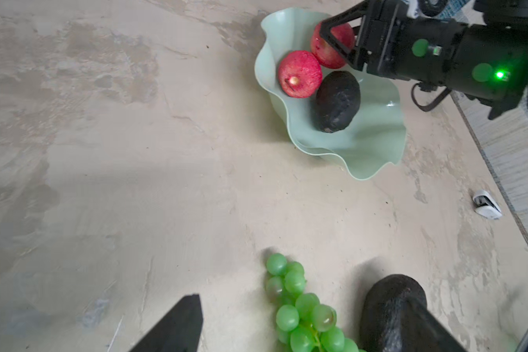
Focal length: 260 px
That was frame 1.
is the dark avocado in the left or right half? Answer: Right.
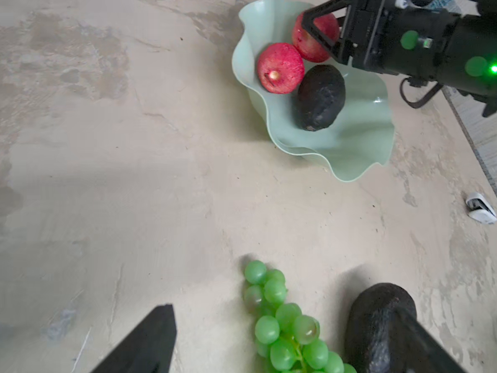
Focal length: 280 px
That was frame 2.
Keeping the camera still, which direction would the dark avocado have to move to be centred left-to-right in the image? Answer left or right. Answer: Left.
